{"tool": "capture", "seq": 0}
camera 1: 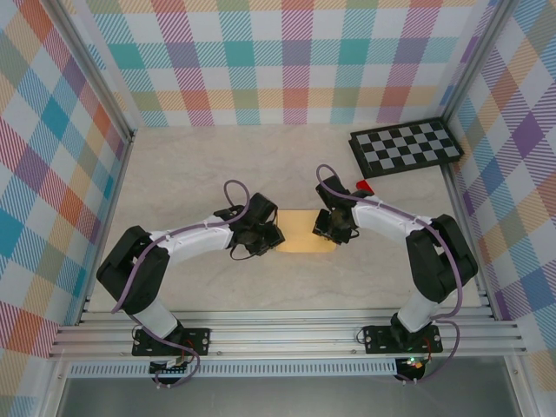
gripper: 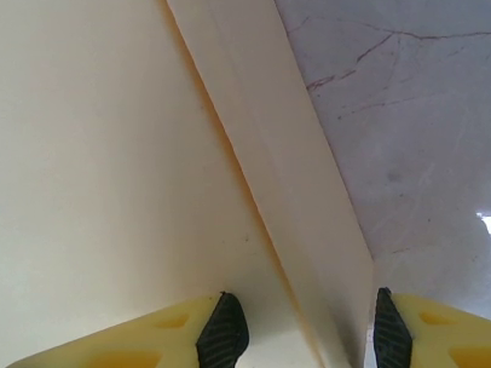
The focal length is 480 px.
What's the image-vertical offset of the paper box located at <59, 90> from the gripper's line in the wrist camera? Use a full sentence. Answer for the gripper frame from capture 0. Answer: To line the gripper up with the paper box located at <59, 90> in its own frame, it must move 4.3 centimeters up.
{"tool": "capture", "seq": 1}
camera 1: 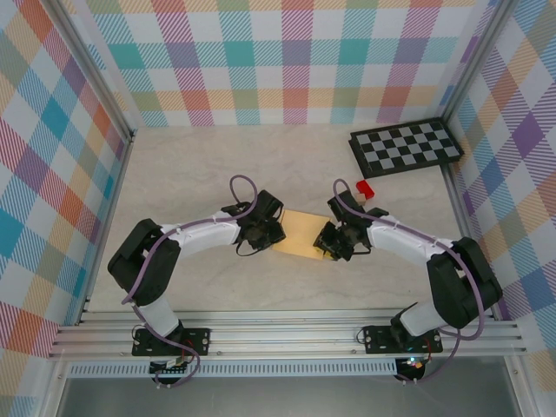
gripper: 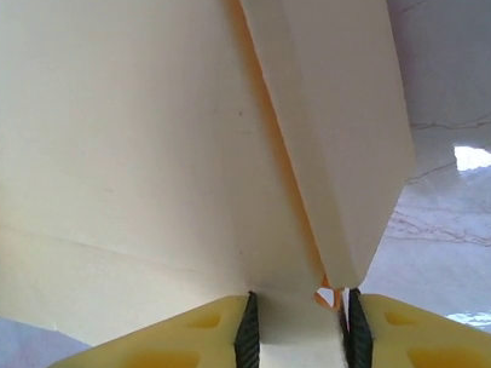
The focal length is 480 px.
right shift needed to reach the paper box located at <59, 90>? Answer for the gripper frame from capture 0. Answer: no
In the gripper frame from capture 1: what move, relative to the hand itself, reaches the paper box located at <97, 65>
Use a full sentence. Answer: My fingers reach the paper box located at <97, 65> once I move 3.7 centimeters left, 4.7 centimeters up and 1.5 centimeters forward.
